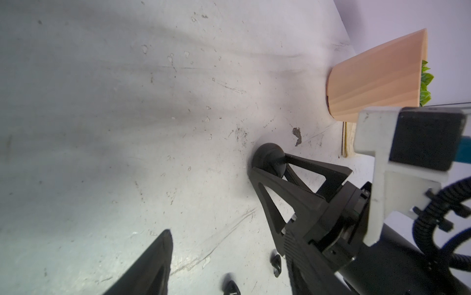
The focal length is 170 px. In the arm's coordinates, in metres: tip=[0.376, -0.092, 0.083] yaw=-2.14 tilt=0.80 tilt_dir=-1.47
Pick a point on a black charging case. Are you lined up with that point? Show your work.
Black charging case: pixel (267, 155)
Spot straight below the gripper: (181, 207)
Gap right in the picture ≈ 0.093 m
Gap up in the picture ≈ 0.039 m
Picture right, in the arm's axes = (cos(yaw), sin(yaw)) = (cos(-2.14), sin(-2.14)) = (-0.539, -0.842)
Picture up, in the arm's axes = (-sin(yaw), cos(yaw)) = (0.842, -0.539)
Move = gap right × picture right + gap up × picture up = 0.093 × (-0.539, -0.842) + 0.039 × (0.842, -0.539) = (-0.017, -0.099) m
Goal = tip + move = (0.376, -0.092) + (-0.017, -0.099) = (0.359, -0.191) m
Length of the move = √((-0.017)² + (-0.099)²) = 0.100 m
Lined up (within 0.02 m)? 0.100 ≥ 0.02, so no
